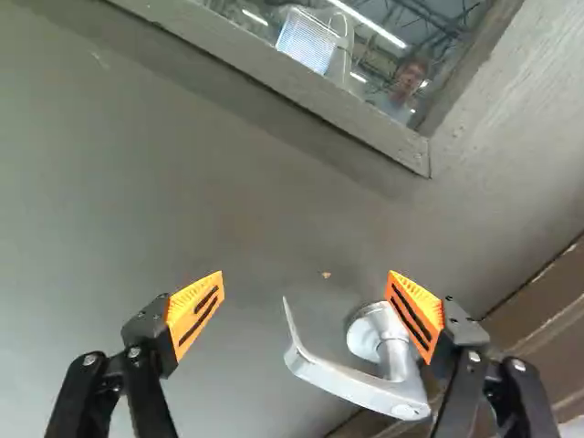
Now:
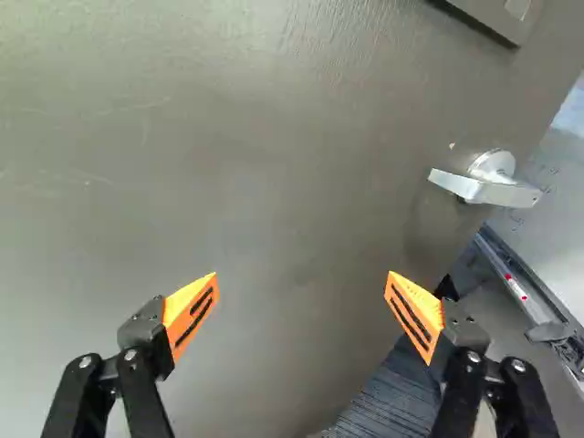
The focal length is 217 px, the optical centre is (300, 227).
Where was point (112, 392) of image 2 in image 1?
on the gripper
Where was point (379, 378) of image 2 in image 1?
hidden
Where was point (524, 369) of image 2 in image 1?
on the gripper
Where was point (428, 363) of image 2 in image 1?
on the gripper
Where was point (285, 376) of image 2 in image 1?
hidden
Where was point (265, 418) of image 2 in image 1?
hidden
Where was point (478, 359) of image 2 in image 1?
on the gripper
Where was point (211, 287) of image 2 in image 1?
moved
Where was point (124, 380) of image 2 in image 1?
on the gripper
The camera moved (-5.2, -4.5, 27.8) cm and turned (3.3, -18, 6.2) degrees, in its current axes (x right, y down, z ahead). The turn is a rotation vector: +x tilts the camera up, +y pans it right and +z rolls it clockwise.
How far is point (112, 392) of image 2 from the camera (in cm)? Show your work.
Same point in image 1: it moves with the camera, so can't triangulate
Estimated depth ≈ 10.2 cm
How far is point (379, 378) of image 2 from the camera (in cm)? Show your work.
Same point in image 1: hidden, so can't triangulate
Estimated depth ≈ 104.1 cm
